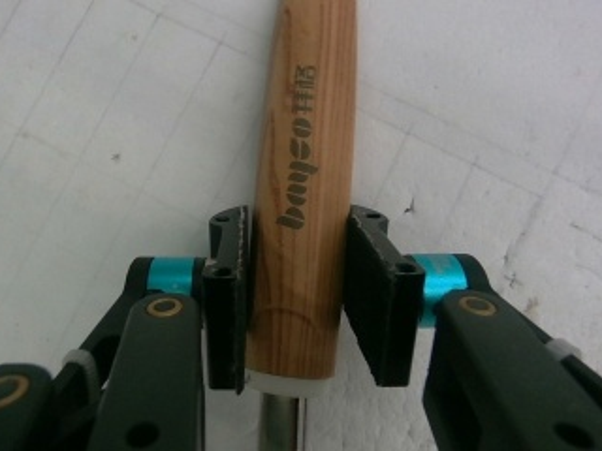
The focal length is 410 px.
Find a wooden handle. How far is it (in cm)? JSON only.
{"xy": [309, 124], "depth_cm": 8.7}
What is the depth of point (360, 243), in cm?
8.1
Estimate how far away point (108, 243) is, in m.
0.106
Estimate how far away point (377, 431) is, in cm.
10.2
